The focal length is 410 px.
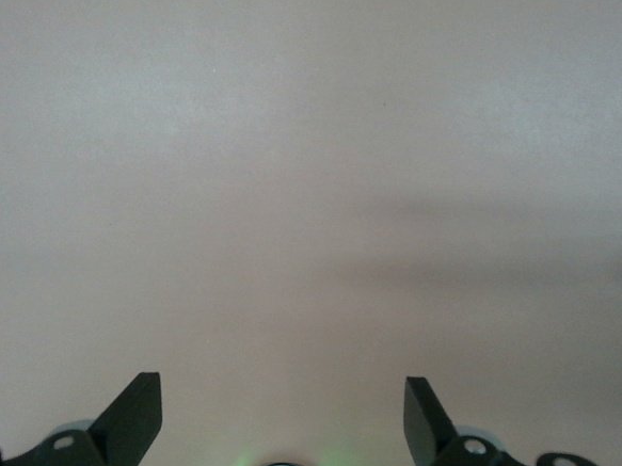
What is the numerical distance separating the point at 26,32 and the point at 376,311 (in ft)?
2.09

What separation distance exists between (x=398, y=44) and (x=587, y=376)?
619mm

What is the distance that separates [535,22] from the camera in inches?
22.44

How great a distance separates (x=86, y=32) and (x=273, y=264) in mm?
413

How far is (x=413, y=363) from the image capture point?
674 mm

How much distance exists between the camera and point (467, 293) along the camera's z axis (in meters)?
0.65

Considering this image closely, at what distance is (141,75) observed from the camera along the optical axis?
0.57 meters

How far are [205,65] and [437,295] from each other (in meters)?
0.49

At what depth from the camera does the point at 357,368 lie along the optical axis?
67.5 centimetres

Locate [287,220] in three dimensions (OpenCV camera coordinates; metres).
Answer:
(-0.035, -0.019, 0.622)

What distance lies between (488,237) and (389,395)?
11.98 inches

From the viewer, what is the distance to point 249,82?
580 mm

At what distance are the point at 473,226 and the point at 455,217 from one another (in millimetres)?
33

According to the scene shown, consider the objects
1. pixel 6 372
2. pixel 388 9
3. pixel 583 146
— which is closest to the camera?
pixel 388 9

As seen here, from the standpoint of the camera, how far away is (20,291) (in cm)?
63.8

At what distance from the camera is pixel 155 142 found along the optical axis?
594 mm

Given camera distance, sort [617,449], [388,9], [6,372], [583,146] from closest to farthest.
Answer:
[388,9] < [583,146] < [6,372] < [617,449]

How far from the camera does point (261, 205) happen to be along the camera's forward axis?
616mm

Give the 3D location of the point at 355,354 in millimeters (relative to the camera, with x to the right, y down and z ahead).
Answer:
(73, 198, 670)

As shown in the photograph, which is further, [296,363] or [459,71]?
[296,363]

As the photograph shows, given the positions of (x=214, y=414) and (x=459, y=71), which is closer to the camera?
(x=459, y=71)

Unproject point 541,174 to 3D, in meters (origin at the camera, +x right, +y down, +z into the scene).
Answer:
(0.342, -0.087, 0.613)
